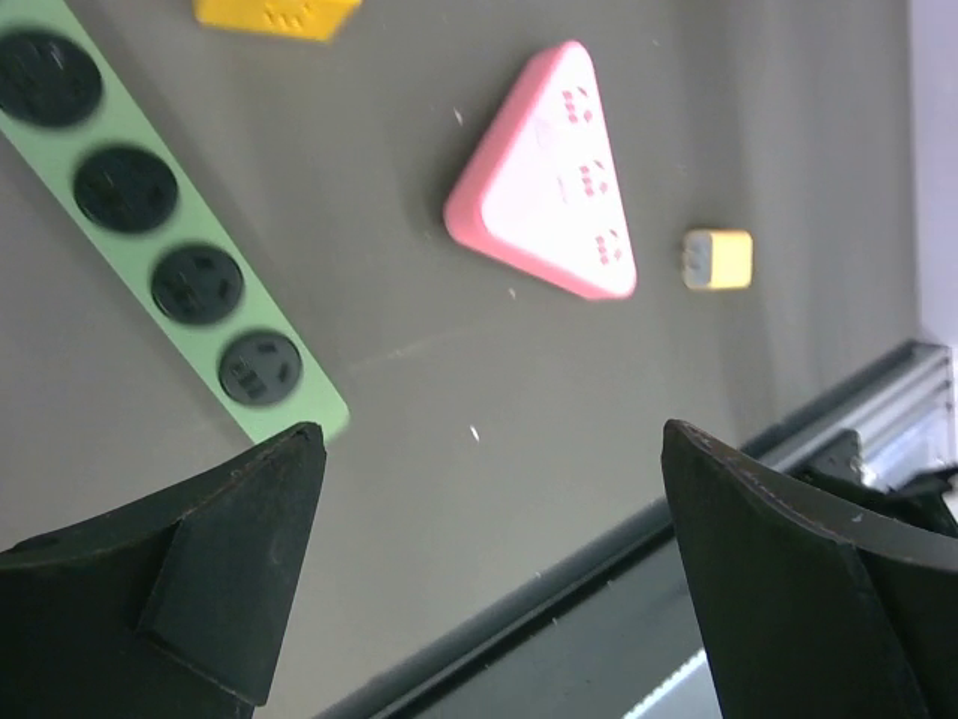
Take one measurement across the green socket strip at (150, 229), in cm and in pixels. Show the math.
Physical size ≈ 4.4 cm
Edge pixels: (108, 259), (200, 195)
Size in the image = √((200 − 108)² + (259 − 195)²) = 112 px
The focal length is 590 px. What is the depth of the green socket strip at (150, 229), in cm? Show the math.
Depth = focal length × physical size ÷ size in the image = 590 × 4.4 ÷ 112 = 23.2 cm
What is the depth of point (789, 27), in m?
0.472
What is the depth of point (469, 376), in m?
0.357
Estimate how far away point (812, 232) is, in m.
0.521
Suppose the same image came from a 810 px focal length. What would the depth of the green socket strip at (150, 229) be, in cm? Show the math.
Depth = focal length × physical size ÷ size in the image = 810 × 4.4 ÷ 112 = 31.8 cm
